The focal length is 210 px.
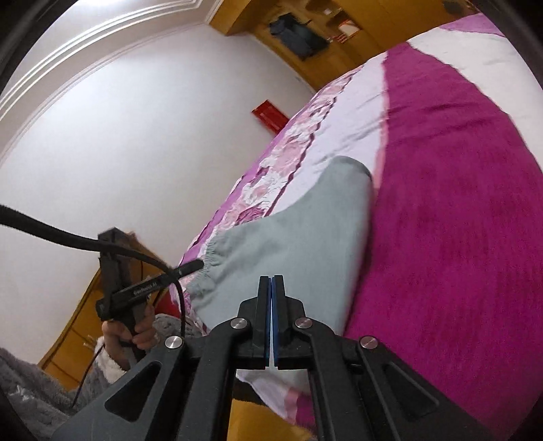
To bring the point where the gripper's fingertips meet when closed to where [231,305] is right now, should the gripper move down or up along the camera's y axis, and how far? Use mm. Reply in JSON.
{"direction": "down", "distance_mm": 56}

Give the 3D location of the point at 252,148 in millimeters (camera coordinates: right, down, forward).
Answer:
(-195, -814, 2050)

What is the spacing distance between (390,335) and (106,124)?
213.1 cm

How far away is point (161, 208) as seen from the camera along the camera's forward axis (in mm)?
1496

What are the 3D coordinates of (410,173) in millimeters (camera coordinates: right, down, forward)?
(136, -52, 165)

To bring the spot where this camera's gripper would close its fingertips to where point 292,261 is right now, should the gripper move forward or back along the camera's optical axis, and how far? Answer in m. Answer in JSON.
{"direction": "forward", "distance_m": 0.071}

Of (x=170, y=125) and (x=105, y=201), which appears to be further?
(x=170, y=125)

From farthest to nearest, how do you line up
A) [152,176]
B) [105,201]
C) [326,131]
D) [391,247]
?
[152,176] → [105,201] → [326,131] → [391,247]

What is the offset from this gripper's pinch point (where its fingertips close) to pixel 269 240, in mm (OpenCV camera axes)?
(-3, -20, 119)

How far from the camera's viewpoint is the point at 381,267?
134 mm

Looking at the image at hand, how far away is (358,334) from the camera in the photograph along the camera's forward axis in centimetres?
11.3

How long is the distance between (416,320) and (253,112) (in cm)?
235.3

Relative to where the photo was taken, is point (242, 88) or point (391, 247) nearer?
point (391, 247)

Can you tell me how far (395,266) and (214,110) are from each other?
2221mm

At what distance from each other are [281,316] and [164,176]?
1760mm

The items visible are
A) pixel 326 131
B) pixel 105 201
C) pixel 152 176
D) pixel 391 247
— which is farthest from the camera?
pixel 152 176

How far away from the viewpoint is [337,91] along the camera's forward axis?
2.332 ft

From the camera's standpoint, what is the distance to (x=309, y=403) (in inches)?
3.90

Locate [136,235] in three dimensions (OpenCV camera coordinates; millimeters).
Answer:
(-1032, 70, 1357)

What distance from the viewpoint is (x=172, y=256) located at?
59.40 inches

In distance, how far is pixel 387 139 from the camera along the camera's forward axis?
0.230 meters

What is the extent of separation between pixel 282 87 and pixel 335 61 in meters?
0.941

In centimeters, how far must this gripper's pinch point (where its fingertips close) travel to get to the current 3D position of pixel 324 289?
4.9

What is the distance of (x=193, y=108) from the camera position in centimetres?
172.4

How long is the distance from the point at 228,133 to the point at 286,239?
1.991 metres

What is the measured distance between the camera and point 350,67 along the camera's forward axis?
2.203m
